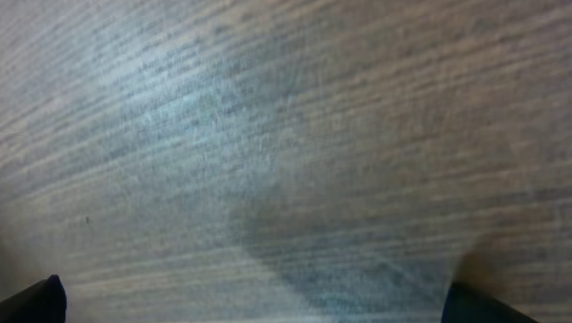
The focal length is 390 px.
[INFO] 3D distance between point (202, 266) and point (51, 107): 0.09 m.
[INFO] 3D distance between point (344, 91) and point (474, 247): 0.05 m.
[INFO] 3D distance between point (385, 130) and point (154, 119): 0.07 m.
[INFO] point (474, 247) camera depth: 0.10 m.
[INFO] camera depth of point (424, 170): 0.10 m.
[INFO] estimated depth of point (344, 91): 0.10 m.
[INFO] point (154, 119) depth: 0.13 m.
